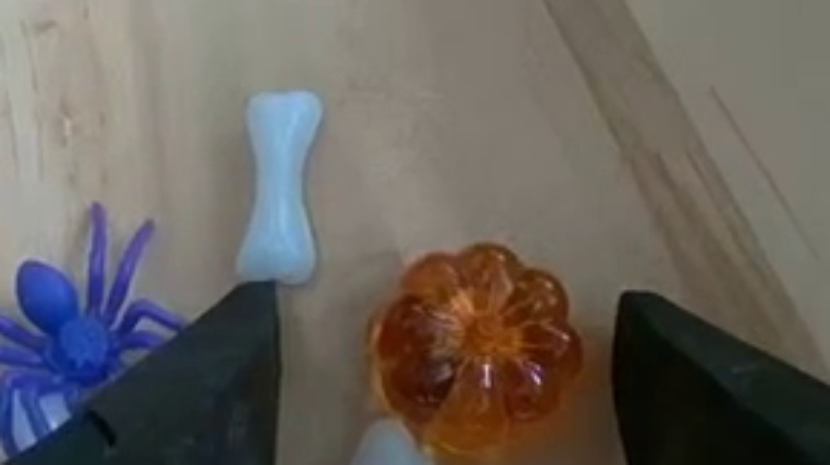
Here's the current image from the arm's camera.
Query: For a person standing opposite the camera and facing it, which side of the orange pumpkin is the spider on from their point of view, right or left?
Result: right
Query: If some code reports x(the spider) > x(the orange pumpkin) for this photo, which way across the image, left or right, does its x-axis run?
Result: left
